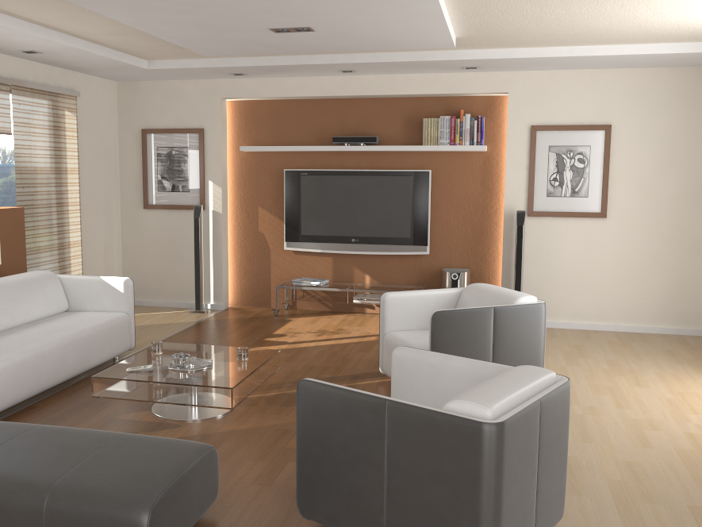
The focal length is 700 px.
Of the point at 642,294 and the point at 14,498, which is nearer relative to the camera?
the point at 14,498

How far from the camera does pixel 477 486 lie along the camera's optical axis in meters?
2.48

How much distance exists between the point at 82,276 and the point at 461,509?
13.8 feet

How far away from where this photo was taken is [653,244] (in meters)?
6.81

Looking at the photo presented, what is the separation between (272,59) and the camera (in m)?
6.53

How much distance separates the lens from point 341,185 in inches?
296

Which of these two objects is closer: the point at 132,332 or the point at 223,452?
the point at 223,452

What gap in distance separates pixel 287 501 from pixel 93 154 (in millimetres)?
5243

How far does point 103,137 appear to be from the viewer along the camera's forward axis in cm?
752

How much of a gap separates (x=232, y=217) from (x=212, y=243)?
390mm

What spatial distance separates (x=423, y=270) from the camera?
7542 mm

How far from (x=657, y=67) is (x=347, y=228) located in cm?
336

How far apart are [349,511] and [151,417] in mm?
1948

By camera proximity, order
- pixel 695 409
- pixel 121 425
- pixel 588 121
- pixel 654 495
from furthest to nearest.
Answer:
pixel 588 121
pixel 695 409
pixel 121 425
pixel 654 495

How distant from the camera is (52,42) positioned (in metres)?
5.40

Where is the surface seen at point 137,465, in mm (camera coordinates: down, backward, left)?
(808, -2798, 854)

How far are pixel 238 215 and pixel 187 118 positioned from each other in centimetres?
119

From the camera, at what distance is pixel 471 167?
288 inches

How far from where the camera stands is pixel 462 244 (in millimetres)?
7421

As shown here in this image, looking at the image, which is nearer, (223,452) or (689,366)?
(223,452)

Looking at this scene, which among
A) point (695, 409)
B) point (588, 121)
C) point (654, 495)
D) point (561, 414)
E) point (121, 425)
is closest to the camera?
point (561, 414)

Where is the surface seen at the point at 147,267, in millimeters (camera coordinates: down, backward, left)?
(40, -7929, 2307)

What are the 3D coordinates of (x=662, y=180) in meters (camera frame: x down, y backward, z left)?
(-0.78, -6.72, -2.94)
